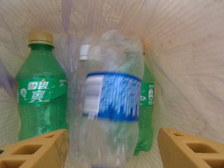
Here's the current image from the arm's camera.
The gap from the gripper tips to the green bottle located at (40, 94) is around 4.5 in.
